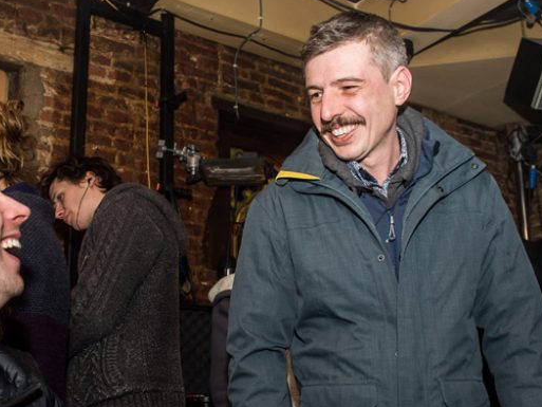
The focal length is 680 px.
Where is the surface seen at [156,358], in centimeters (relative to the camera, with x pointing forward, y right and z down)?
(245, -42, 57)

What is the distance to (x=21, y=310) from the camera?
1.93 metres

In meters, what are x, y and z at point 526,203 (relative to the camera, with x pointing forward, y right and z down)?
(6.70, 2.36, 0.01)

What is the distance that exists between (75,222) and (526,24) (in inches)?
162

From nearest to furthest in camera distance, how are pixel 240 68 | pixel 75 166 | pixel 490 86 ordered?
pixel 75 166 → pixel 240 68 → pixel 490 86

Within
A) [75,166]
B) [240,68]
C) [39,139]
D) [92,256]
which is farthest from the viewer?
[240,68]

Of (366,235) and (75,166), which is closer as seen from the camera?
(366,235)

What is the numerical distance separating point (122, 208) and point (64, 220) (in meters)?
0.64

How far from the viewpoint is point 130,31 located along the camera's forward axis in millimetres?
4595

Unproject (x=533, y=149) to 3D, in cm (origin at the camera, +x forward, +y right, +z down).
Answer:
(655, 235, -48)

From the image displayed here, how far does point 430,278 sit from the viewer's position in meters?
1.73

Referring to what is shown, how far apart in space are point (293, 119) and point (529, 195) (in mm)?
2711

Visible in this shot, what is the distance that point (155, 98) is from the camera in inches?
181

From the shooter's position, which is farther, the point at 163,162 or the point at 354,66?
the point at 163,162

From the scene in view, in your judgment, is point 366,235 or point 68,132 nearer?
point 366,235

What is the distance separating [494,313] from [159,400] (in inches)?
47.3

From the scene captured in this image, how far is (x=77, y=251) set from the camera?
4.00m

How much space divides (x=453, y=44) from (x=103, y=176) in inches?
142

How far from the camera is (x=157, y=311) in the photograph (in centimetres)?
251

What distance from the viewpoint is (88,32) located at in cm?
428

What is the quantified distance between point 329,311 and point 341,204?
28cm

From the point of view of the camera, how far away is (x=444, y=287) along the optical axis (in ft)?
5.64

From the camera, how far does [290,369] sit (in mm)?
2864
